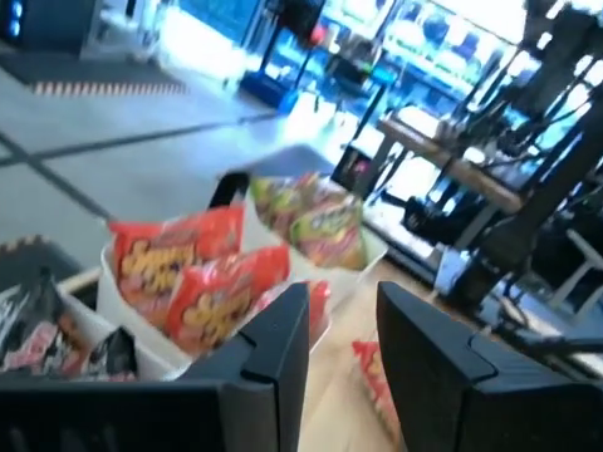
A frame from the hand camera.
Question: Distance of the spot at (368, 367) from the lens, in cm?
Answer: 45.4 cm

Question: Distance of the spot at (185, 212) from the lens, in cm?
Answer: 210.1 cm

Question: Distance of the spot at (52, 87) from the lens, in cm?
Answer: 256.0 cm

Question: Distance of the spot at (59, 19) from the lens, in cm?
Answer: 285.5 cm

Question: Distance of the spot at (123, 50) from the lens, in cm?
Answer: 356.2 cm

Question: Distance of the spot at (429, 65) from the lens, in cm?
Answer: 399.1 cm

